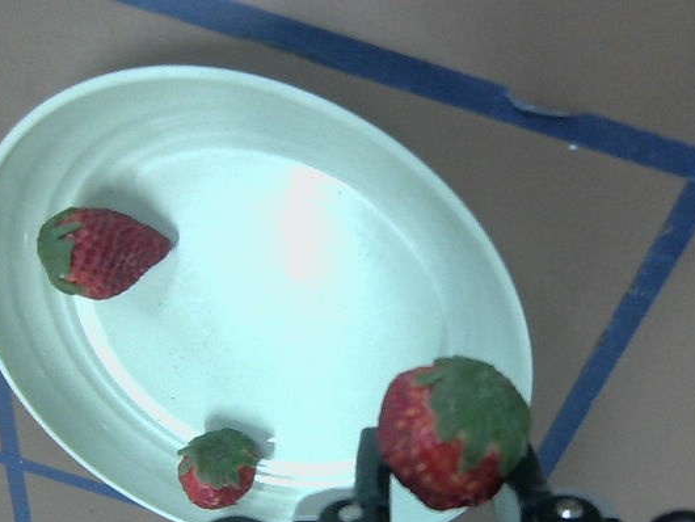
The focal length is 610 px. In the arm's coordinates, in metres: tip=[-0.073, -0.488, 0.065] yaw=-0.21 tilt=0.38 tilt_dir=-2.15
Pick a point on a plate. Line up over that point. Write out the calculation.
Plate: pixel (327, 268)
Where the gripper would land: (462, 333)
Error right in the image ~ -0.047 m
Error up in the image ~ 0.019 m
Image right, in the arm's axes = (cos(yaw), sin(yaw)) = (cos(-0.21), sin(-0.21)) = (0.978, -0.208)
Image up, in the arm's axes = (-sin(yaw), cos(yaw)) = (0.208, 0.978)
Move = error right * image right + error up * image up = -0.047 * (0.978, -0.208) + 0.019 * (0.208, 0.978) = (-0.042, 0.028) m
New position = tip + move = (-0.073, -0.488) + (-0.042, 0.028) = (-0.115, -0.460) m
Length of the move = sqrt((-0.042)**2 + 0.028**2) = 0.050 m
Already lined up (within 0.02 m)? 0.050 >= 0.02, so no
